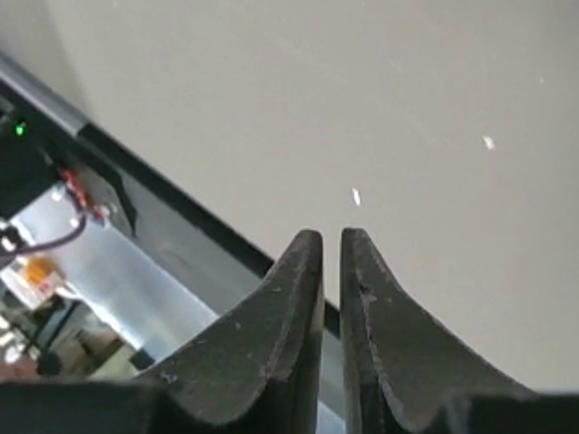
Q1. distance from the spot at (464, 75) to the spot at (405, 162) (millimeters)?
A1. 58 millimeters

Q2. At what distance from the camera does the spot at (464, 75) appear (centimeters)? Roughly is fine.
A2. 20 centimeters

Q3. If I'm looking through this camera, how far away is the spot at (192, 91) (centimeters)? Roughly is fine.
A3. 33 centimeters

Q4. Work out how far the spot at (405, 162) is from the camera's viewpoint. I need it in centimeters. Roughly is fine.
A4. 25 centimeters

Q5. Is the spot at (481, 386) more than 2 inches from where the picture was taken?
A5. yes

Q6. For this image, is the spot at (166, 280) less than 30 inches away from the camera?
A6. yes

